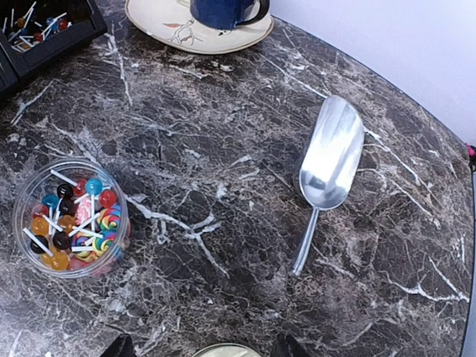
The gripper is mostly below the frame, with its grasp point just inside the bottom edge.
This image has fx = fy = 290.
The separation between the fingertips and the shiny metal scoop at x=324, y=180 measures 20.2 cm.
